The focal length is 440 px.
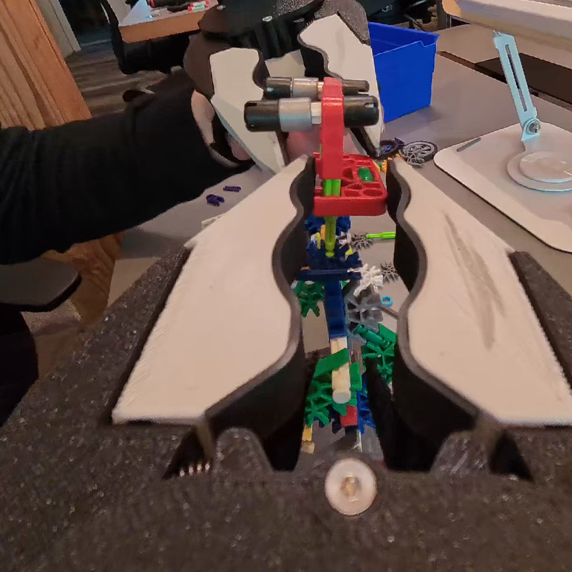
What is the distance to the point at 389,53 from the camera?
0.51 m

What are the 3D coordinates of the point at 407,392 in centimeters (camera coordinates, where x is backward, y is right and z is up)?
(-7.6, 2.2, -1.7)

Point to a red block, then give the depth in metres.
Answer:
(349, 189), 0.130 metres

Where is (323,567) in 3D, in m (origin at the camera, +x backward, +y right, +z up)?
(-0.051, 0.005, -0.028)

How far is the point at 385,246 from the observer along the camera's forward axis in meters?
0.39

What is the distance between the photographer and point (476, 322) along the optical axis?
0.08 meters

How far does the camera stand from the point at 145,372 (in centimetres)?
7.7

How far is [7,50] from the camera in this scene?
0.73 metres

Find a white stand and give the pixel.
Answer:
(537,183)

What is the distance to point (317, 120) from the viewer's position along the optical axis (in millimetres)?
118

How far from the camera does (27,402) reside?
0.07m

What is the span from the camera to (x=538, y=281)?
0.08 m
